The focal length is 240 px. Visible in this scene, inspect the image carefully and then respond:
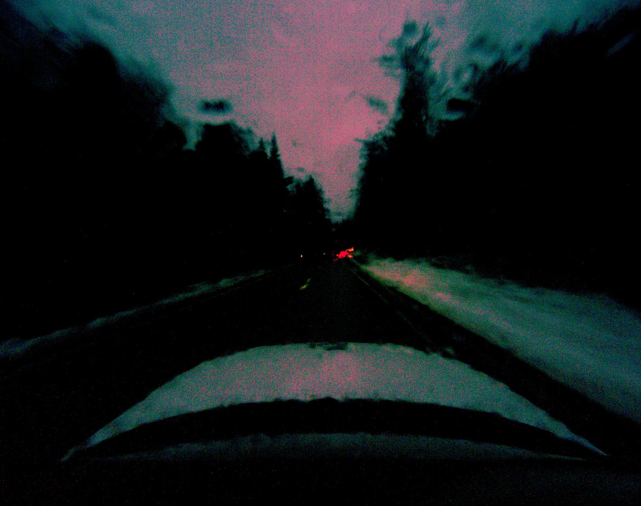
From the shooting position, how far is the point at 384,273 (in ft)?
50.5

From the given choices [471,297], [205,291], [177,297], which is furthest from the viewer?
[205,291]

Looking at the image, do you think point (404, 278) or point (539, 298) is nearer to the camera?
point (539, 298)

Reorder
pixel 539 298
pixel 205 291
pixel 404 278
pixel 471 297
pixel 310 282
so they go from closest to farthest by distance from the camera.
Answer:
pixel 539 298
pixel 471 297
pixel 205 291
pixel 404 278
pixel 310 282

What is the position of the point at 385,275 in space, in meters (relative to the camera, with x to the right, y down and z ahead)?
(3.72, 1.29, 13.98)

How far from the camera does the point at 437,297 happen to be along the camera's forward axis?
736cm

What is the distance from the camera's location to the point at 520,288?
21.2 ft

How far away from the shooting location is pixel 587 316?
14.1ft

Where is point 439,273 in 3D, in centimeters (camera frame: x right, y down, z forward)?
(540, 93, 1101)

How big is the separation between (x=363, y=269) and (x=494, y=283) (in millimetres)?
12168

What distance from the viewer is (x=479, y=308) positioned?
576 cm

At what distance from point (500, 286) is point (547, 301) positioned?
1467 mm

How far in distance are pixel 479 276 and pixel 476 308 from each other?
348cm

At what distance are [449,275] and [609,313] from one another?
19.8ft

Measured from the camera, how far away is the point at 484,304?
598 cm

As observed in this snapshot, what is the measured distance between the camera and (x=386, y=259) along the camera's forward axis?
23.7 meters

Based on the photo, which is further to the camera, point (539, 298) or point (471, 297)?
point (471, 297)

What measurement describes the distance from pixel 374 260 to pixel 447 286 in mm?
17902

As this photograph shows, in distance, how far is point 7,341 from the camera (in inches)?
195

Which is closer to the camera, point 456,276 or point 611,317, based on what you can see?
point 611,317

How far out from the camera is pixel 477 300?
6494 mm

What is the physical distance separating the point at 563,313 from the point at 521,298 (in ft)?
3.73

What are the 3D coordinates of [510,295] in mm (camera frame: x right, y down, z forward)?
(4877, 1086, 6199)
